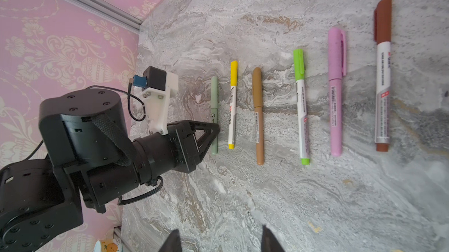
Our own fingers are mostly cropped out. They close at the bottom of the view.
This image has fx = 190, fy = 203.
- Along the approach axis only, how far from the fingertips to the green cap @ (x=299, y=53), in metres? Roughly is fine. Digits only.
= 0.20
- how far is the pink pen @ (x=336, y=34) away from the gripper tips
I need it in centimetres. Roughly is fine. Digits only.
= 24
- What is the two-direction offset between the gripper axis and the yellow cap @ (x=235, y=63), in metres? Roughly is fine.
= 0.03 right, 0.04 up
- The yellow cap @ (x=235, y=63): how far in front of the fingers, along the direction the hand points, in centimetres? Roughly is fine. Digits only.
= 28
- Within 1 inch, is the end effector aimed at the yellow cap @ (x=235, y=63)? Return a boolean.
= False
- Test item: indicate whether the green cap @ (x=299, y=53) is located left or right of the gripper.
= right
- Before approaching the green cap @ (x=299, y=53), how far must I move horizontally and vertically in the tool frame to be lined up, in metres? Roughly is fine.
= 0.11 right, 0.06 up
